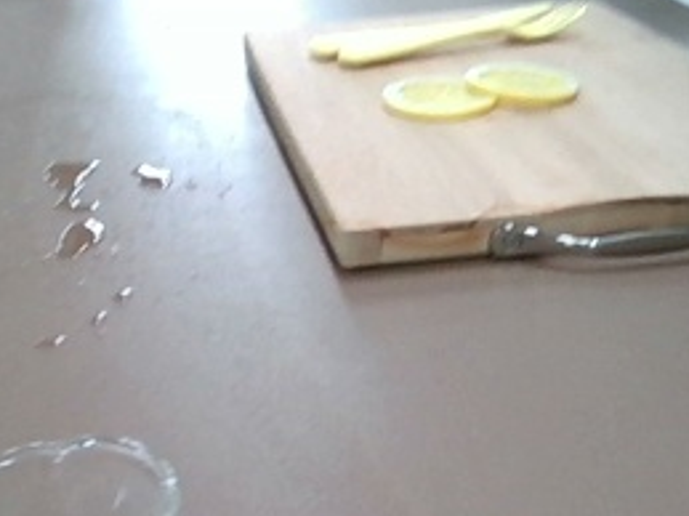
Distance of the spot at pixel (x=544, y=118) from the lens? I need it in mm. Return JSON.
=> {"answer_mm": 525}
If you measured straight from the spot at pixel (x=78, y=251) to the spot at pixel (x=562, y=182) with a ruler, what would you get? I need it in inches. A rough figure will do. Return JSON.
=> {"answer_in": 8}
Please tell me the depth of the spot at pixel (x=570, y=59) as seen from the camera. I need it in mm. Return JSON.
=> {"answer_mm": 614}
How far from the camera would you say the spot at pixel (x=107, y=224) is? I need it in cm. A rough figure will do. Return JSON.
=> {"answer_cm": 47}
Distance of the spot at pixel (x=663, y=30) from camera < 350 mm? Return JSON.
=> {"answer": false}
